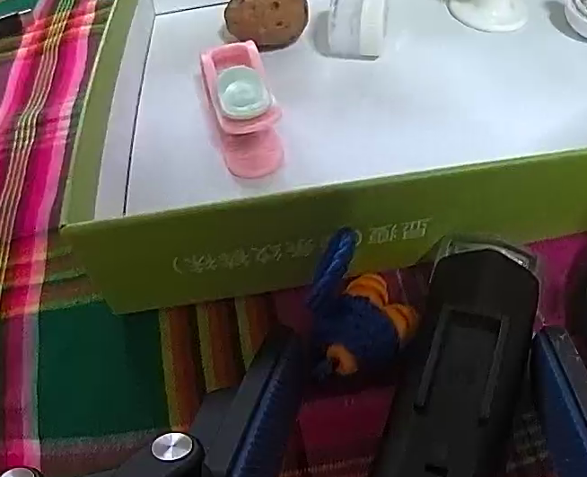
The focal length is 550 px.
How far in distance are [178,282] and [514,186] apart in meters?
0.082

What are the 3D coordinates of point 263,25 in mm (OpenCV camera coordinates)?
(-13, -73, 183)

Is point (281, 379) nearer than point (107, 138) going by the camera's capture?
Yes

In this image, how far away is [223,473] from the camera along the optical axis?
78mm

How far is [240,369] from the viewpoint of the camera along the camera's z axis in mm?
131

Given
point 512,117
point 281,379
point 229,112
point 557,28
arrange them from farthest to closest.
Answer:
point 557,28 > point 512,117 > point 229,112 > point 281,379

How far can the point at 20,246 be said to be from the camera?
15.9 cm

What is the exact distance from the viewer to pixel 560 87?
0.579 feet

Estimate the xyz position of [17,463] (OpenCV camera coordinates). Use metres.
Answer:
(-0.073, 0.057, 0.121)

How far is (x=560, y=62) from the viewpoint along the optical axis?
0.184m

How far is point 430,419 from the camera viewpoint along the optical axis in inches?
3.95

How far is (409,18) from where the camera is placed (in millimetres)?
205

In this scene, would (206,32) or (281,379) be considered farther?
(206,32)

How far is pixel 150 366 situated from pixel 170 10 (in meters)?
0.155

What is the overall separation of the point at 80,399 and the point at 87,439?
0.011 m

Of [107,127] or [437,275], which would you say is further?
[107,127]

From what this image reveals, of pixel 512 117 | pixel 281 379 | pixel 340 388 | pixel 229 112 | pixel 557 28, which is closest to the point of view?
pixel 281 379

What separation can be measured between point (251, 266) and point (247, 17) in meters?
0.099

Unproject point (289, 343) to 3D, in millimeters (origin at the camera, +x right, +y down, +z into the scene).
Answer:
(-1, 22, 113)

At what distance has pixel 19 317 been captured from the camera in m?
0.145

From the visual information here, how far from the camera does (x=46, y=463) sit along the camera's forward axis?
0.396 feet

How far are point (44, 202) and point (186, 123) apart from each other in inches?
2.14

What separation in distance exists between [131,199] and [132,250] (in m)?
0.046
